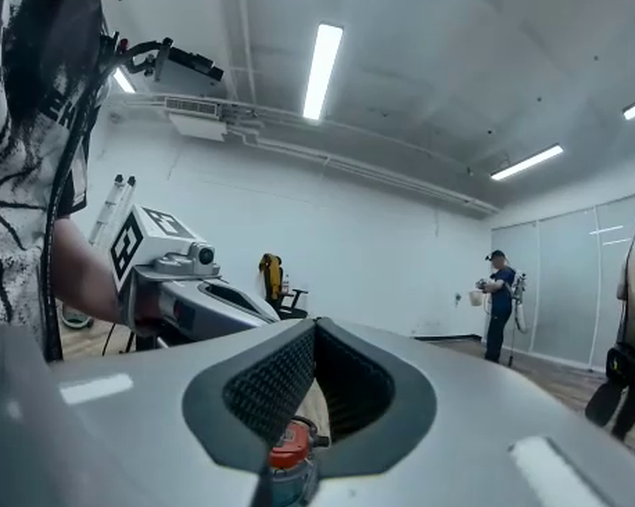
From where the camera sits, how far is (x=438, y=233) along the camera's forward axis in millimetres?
3983

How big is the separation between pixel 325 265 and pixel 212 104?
314.2 cm

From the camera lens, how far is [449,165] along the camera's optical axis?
3.920 meters

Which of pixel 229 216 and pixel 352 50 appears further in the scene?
pixel 229 216

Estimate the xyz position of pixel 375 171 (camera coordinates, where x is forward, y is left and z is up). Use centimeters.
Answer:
(317.6, -95.0, 133.0)

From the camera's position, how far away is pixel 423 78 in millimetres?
2137

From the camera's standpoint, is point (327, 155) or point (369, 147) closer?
point (327, 155)

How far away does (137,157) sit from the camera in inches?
121.11

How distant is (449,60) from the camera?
1738 mm

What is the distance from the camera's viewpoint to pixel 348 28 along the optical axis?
5.290 feet

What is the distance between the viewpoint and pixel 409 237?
12.681ft

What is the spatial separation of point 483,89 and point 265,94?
344.8cm

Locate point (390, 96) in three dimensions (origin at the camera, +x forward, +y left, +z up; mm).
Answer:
(2612, -1161, 2424)

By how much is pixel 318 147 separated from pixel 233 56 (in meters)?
2.037

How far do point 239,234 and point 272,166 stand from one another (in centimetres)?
135.5

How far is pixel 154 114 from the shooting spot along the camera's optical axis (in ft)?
10.228

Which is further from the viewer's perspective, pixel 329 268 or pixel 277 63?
pixel 329 268
